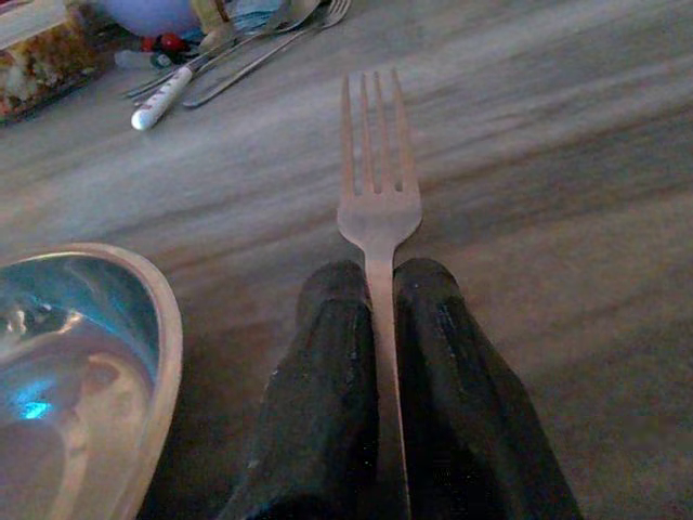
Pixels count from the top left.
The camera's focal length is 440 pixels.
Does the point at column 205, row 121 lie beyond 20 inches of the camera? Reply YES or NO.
NO

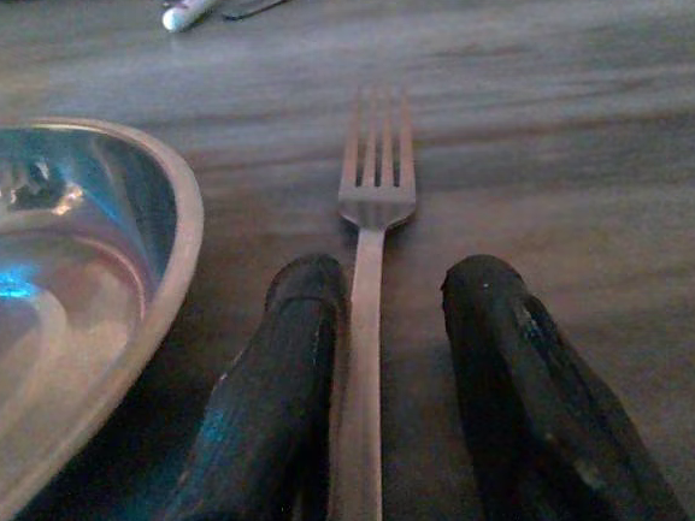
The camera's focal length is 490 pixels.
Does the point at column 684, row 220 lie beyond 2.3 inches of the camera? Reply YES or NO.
YES

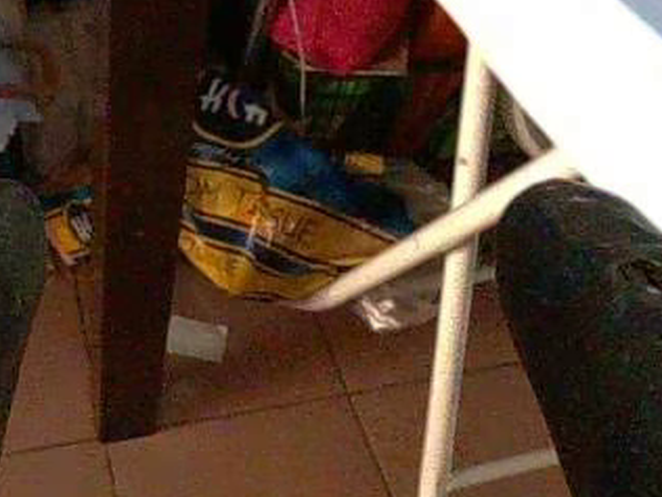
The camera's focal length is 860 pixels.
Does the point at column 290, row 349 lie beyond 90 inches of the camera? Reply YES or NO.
NO

